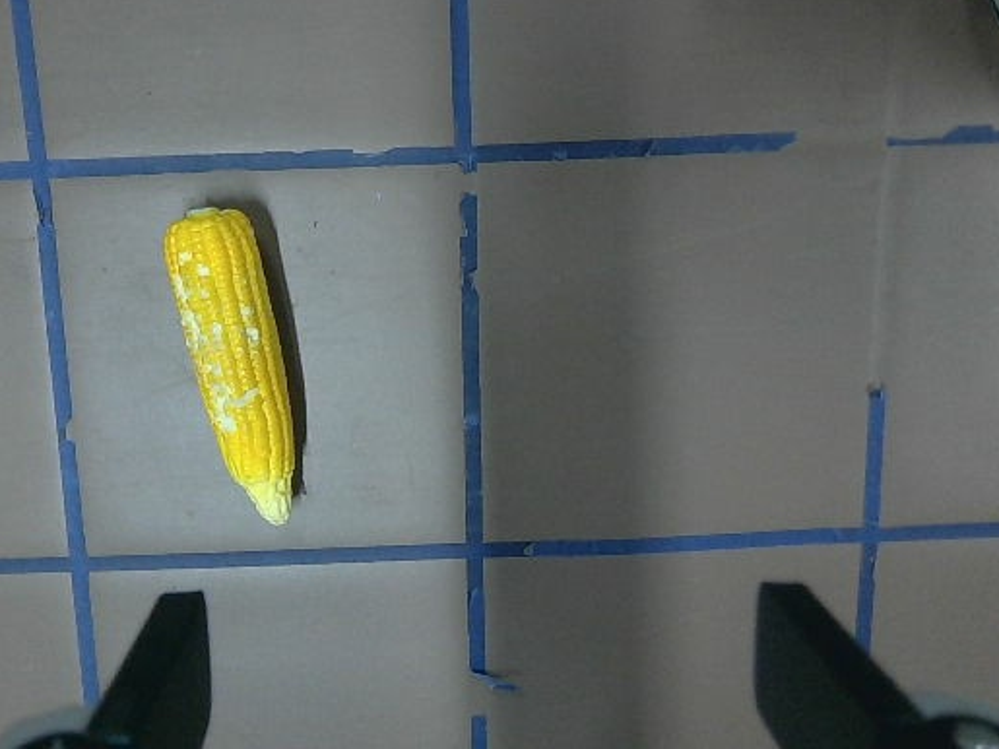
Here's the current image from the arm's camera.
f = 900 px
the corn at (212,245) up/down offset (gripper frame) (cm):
4 up
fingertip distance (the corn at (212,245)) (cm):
33
